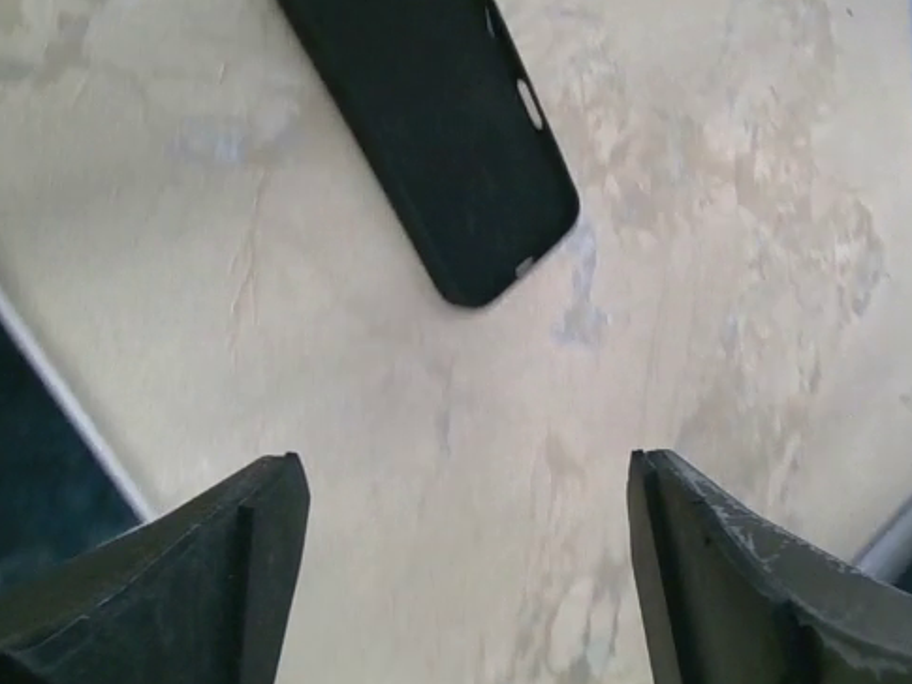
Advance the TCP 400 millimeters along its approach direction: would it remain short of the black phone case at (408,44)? No
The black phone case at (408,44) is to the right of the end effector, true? No
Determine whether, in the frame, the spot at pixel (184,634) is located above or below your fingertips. Below
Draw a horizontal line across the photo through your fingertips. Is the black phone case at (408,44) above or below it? Above
